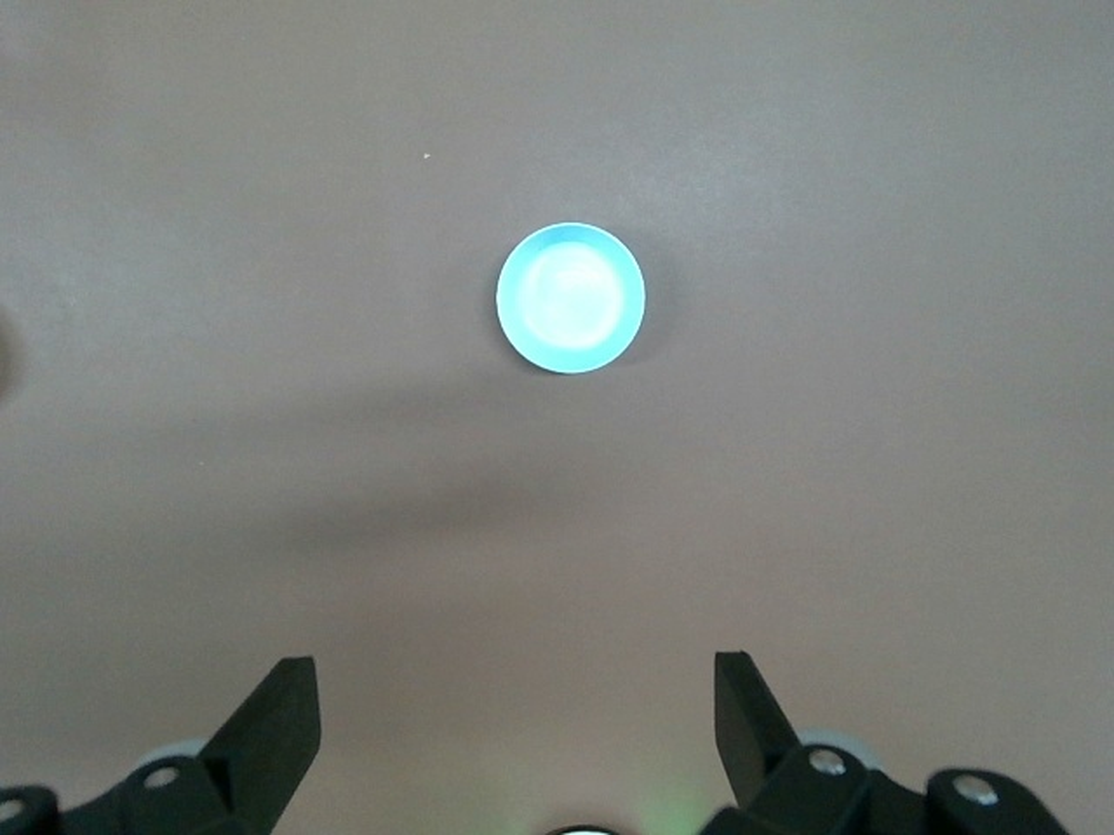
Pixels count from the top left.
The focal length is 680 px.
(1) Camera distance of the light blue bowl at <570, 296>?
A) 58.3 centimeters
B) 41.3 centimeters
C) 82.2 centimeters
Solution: A)
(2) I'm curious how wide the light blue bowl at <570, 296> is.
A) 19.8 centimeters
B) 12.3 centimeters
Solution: B)
